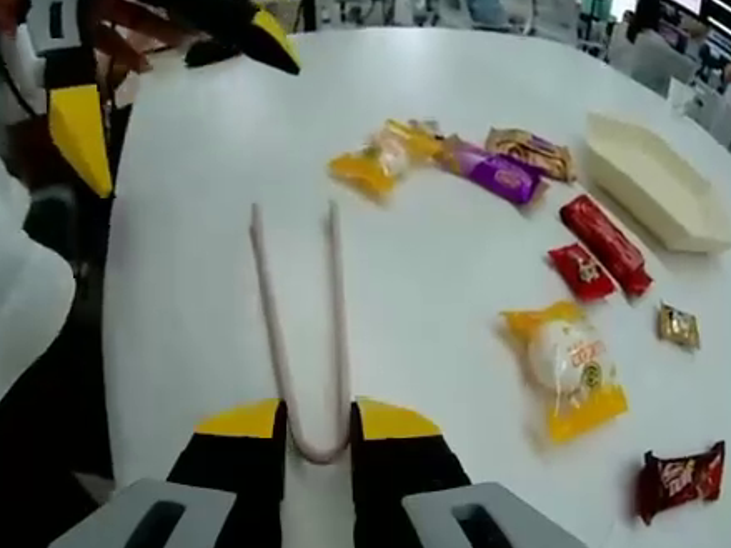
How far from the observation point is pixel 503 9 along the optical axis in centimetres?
140.5

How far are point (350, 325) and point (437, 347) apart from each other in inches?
1.62

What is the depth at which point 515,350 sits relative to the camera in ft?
0.515

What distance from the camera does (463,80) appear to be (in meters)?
0.396

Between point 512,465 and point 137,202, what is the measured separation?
26.9 centimetres

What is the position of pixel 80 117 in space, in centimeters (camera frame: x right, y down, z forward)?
(-10.4, -5.6, 8.9)

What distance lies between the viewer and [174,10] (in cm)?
14.4

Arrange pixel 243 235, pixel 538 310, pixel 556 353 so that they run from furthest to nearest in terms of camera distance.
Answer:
pixel 243 235
pixel 538 310
pixel 556 353

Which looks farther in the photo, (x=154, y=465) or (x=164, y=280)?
(x=164, y=280)

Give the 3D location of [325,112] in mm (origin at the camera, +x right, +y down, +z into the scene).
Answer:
(-35, -149, 301)

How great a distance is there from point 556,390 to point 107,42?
0.313 m

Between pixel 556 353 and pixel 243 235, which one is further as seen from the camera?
pixel 243 235

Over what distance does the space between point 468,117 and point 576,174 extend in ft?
0.398

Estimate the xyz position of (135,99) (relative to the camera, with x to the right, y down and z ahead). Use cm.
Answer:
(-28.4, -21.6, 33.2)

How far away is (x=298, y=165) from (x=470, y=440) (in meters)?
0.205

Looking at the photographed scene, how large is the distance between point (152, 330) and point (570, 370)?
0.193m

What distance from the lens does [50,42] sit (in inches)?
2.94

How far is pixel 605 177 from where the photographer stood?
24.0 cm

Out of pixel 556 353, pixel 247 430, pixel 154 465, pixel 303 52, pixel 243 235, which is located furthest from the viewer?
pixel 303 52

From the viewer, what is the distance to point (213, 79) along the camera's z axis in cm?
36.5

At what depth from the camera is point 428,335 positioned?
0.527 ft

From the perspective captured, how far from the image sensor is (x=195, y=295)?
0.536 ft

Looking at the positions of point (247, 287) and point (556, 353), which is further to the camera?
point (247, 287)
